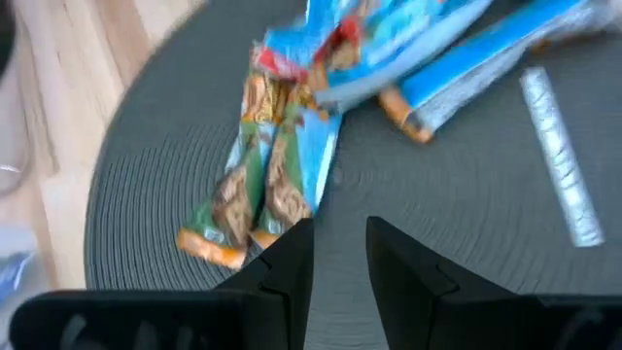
To grab the wrapper at (215, 233), do I steer left or right?
a: right b: left
Answer: b
Estimate the camera's range to the wrapper at (215, 233).
a: 10.9cm b: 19.4cm
Answer: b
How far vertically does the wrapper at (215, 233) sit from the gripper's forward line, in the gripper's own frame?
a: up by 4.3cm b: down by 4.3cm
Answer: b
